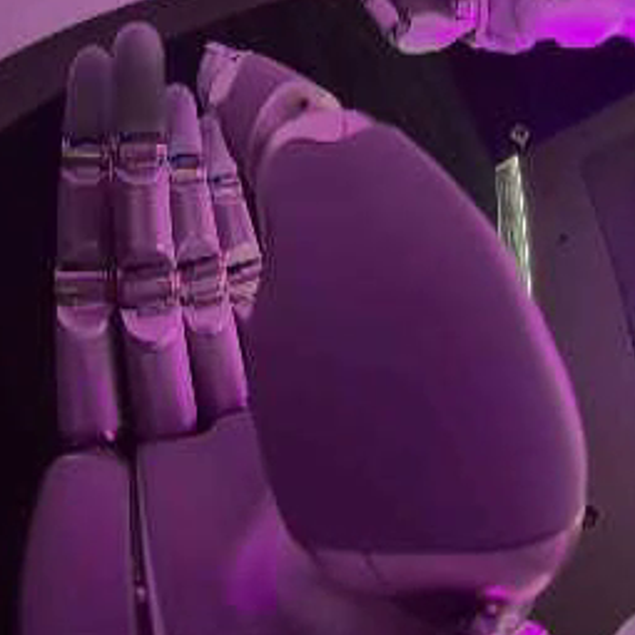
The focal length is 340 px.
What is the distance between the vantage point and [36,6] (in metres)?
0.105

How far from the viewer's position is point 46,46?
0.140 meters

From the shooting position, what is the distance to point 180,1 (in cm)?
22.5

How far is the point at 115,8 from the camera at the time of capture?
0.169 meters
